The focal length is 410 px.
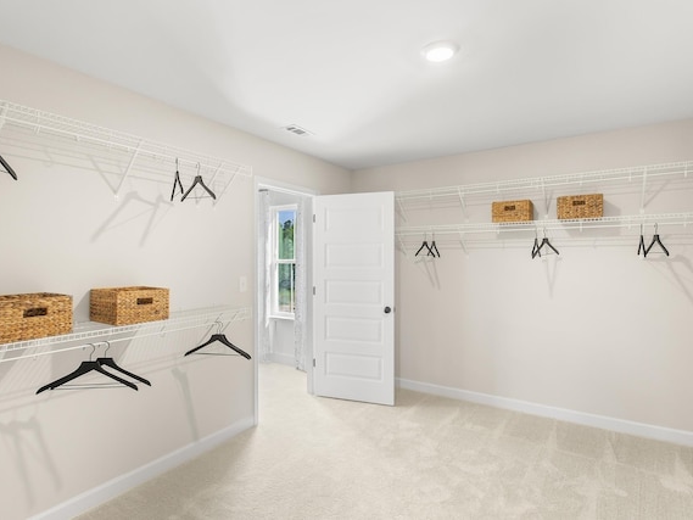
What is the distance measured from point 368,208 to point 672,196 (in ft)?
8.06

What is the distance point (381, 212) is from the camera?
3967 mm

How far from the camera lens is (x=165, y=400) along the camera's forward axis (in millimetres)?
2784

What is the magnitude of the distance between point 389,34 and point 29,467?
2832 mm

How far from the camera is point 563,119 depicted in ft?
10.3

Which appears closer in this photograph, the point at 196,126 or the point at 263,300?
the point at 196,126

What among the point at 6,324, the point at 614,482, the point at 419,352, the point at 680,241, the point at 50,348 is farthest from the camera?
the point at 419,352

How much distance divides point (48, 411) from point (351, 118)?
104 inches

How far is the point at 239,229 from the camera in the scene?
10.9 feet

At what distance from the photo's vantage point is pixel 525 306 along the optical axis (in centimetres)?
381

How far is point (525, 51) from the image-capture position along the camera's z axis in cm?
211

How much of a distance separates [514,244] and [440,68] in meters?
2.10

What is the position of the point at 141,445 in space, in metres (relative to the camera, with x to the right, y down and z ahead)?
(-1.32, 1.19, 2.62)

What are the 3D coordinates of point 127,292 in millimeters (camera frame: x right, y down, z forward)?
(-1198, 180, 2224)

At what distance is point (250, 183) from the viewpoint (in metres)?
3.42

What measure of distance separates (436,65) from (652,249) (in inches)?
94.6

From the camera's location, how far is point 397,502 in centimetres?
240

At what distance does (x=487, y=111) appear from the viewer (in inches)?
116

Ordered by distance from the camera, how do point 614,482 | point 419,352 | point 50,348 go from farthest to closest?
point 419,352, point 614,482, point 50,348

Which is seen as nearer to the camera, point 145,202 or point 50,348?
point 50,348

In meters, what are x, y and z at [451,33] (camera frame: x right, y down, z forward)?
(0.49, -1.06, 1.93)

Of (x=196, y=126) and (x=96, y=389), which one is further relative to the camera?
(x=196, y=126)

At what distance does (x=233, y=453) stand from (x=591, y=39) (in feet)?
11.0
